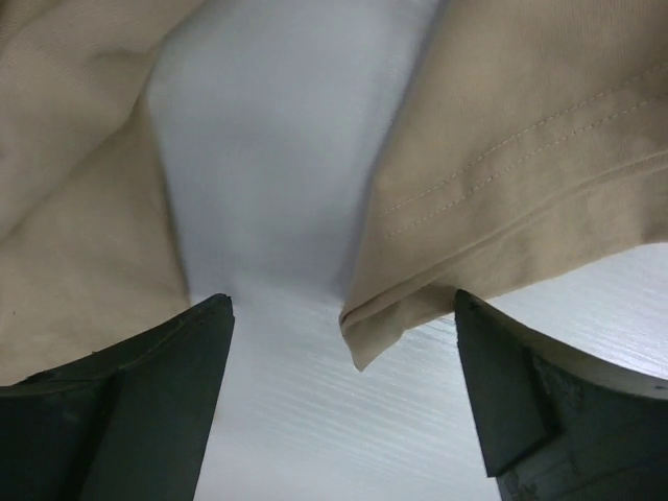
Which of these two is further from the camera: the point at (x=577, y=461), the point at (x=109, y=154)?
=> the point at (x=109, y=154)
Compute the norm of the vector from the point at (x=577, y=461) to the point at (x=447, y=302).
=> approximately 7.6 centimeters
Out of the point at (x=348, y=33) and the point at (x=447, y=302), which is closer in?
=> the point at (x=348, y=33)
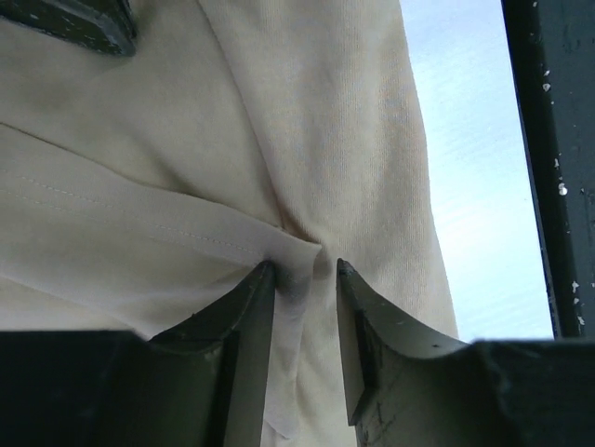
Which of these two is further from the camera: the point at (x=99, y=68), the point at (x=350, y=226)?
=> the point at (x=350, y=226)
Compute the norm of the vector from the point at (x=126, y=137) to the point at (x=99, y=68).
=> approximately 2.3 centimeters
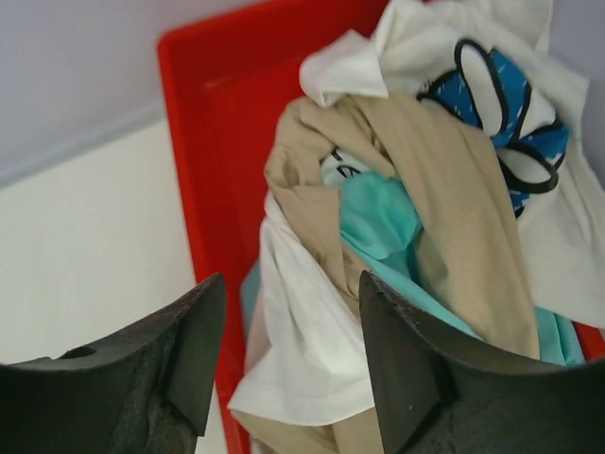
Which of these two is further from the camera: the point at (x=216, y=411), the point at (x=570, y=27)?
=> the point at (x=216, y=411)
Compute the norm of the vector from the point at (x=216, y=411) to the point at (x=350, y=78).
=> approximately 32.6 centimeters
